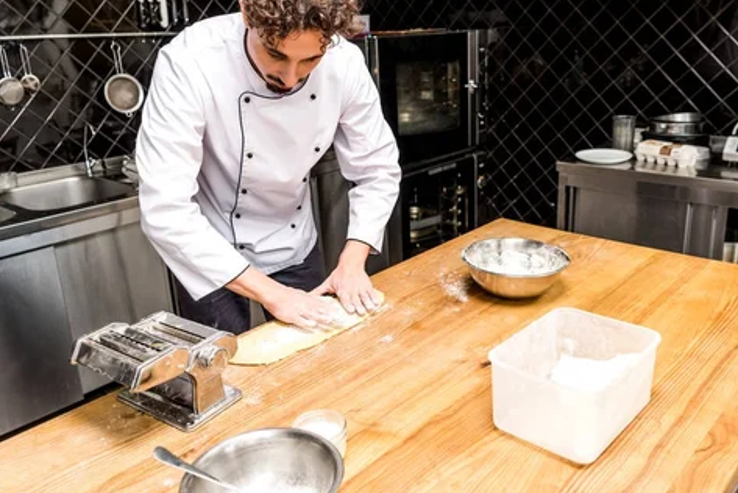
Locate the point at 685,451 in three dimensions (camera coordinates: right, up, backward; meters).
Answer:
(0.47, -0.31, -0.99)

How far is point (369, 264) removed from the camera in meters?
3.41

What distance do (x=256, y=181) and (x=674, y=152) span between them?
6.74ft

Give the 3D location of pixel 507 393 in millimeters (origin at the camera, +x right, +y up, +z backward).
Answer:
(216, -229, -1028)

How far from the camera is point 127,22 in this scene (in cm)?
293

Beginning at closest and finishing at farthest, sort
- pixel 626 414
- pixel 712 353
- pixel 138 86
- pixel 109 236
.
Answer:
1. pixel 626 414
2. pixel 712 353
3. pixel 109 236
4. pixel 138 86

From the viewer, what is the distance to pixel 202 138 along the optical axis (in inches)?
63.4

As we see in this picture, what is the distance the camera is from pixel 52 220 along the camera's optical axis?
7.39 feet

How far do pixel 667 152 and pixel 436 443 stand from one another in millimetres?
2418

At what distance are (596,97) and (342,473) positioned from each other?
316cm

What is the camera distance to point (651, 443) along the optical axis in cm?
101

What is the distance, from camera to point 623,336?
1152 mm

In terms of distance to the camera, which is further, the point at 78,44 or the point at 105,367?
the point at 78,44

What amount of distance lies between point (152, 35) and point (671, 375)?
2.61 m

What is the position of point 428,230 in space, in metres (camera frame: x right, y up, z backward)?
(0.33, 0.09, -3.64)

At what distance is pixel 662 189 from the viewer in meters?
2.88

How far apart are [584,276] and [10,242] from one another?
181 centimetres

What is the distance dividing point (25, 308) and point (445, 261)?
4.89ft

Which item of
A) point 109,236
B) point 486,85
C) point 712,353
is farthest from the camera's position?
point 486,85

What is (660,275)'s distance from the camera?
1632 mm

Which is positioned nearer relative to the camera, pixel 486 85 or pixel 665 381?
pixel 665 381

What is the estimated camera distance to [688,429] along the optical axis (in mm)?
1040

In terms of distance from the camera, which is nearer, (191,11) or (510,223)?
(510,223)
